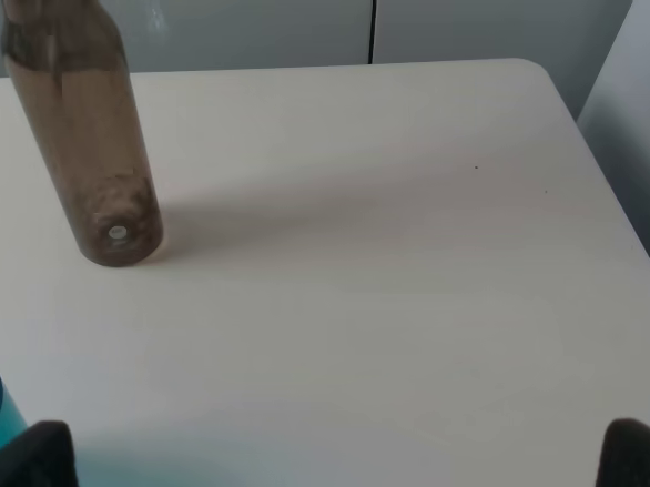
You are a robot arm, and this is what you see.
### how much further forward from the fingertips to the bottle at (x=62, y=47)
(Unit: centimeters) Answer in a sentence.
Along the tool axis, the bottle at (x=62, y=47) sits beyond the tool tip by 26.7cm.

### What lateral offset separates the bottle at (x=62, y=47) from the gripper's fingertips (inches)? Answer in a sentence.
Lining my fingers up with the bottle at (x=62, y=47) takes a sideways move of 4.8in left.

